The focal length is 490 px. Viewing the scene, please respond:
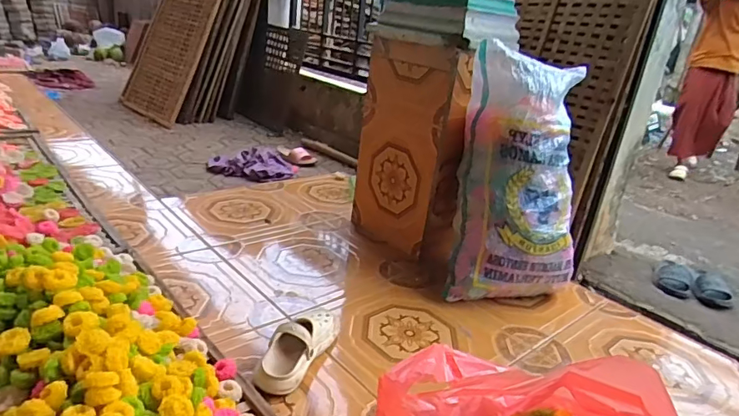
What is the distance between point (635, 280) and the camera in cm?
188.4

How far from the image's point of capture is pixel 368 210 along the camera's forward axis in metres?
1.622

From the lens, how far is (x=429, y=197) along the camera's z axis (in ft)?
4.647

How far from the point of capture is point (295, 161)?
8.493 ft

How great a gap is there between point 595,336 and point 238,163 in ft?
5.657

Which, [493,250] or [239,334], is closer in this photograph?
[239,334]

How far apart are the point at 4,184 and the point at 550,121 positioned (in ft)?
5.278

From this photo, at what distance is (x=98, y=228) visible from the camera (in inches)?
56.18

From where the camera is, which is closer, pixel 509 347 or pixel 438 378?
pixel 438 378

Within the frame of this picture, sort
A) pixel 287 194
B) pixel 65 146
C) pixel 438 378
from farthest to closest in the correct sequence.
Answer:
pixel 65 146 → pixel 287 194 → pixel 438 378

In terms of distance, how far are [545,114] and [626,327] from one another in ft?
1.880

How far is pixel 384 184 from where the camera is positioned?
5.091ft

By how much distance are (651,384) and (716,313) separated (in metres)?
1.387

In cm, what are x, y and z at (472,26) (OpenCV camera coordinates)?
(26.3, -46.3, 126.2)

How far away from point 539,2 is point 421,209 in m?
0.810

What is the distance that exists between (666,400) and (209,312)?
903 mm

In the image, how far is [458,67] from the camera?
1285mm

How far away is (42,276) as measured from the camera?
0.861 meters

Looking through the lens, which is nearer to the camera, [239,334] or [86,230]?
[239,334]

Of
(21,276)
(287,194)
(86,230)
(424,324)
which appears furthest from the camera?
(287,194)

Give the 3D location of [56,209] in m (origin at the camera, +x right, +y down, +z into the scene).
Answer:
(-0.951, 0.004, 1.500)

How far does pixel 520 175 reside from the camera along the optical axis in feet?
4.014

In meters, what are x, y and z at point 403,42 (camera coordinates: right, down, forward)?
(0.095, -0.467, 1.394)
